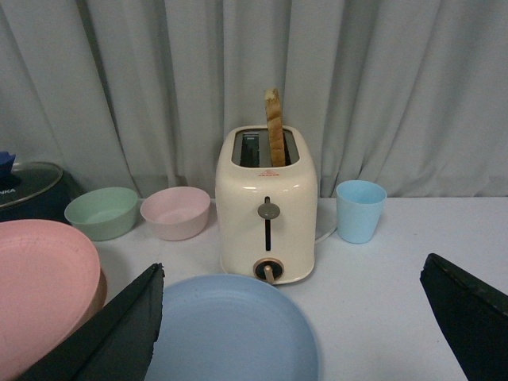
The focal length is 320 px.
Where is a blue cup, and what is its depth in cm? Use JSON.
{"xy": [359, 209], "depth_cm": 47.0}
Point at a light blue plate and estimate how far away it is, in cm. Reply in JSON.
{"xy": [230, 329], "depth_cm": 37.0}
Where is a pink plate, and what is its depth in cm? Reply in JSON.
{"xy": [40, 286], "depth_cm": 43.2}
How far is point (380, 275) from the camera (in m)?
0.452
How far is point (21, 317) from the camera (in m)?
0.389
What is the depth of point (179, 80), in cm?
48.2
